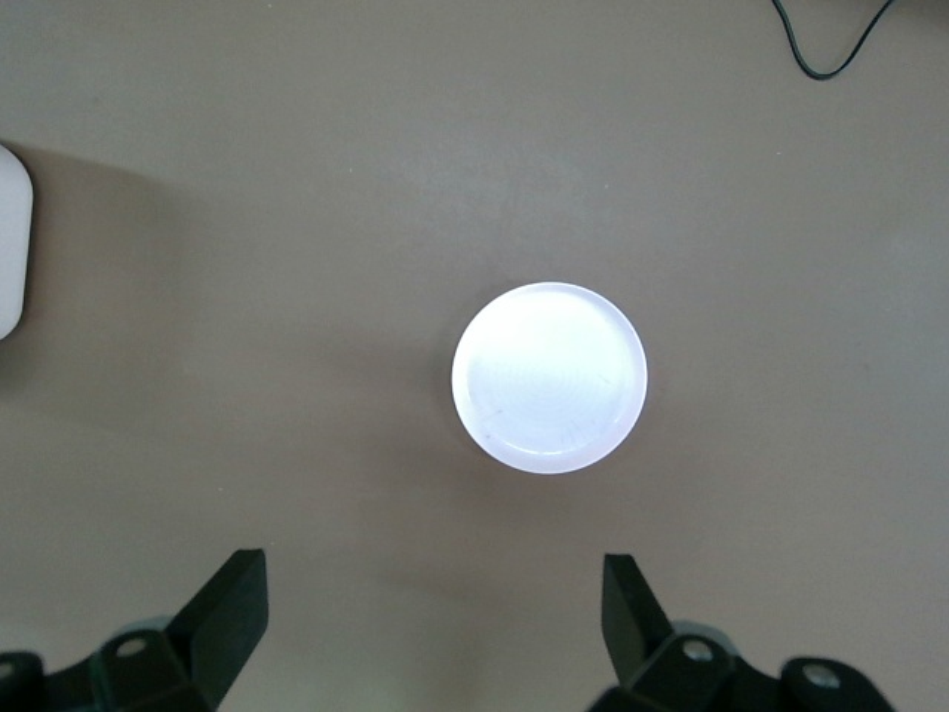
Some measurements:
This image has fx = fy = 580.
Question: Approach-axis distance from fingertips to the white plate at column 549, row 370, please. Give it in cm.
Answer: Around 39.6 centimetres.

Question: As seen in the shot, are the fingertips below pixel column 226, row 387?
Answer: Yes.

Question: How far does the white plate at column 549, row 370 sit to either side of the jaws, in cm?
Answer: Right by 8.3 centimetres.

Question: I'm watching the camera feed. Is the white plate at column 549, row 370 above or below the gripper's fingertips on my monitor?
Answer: Above.

